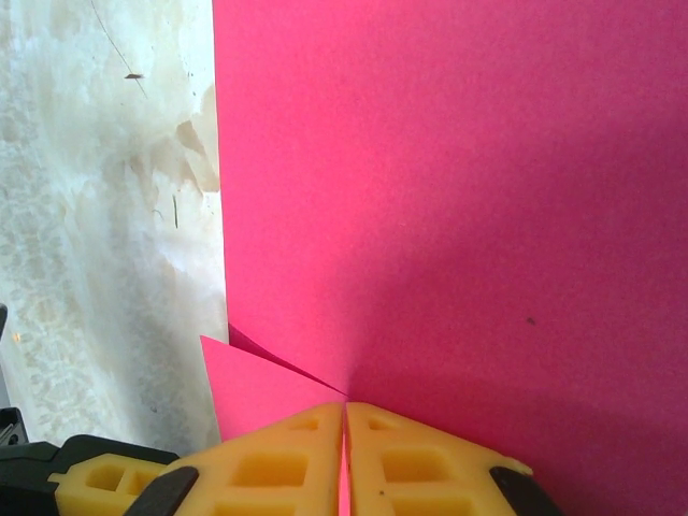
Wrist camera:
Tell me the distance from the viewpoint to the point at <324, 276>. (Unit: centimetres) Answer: Around 9.1 centimetres
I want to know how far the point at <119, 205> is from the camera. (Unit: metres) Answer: Around 0.155 metres
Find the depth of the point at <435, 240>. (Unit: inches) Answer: Around 2.8 inches
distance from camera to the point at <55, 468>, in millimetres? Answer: Around 129 millimetres
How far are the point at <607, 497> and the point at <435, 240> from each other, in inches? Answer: Around 1.8 inches
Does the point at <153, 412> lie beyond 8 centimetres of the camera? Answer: Yes
